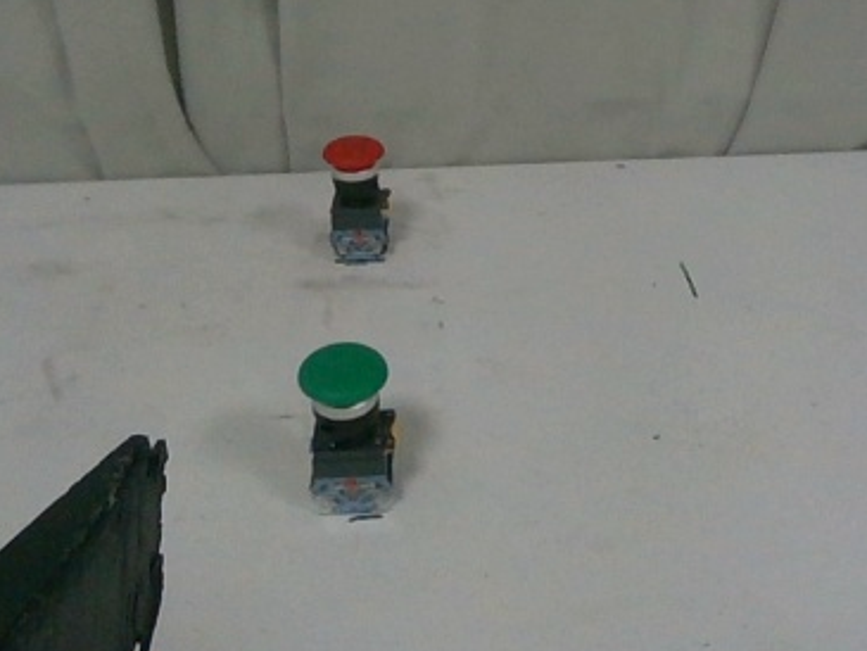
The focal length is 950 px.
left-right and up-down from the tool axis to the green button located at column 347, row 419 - 0.045 m to the left, 0.201 m down
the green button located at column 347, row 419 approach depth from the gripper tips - 0.230 m
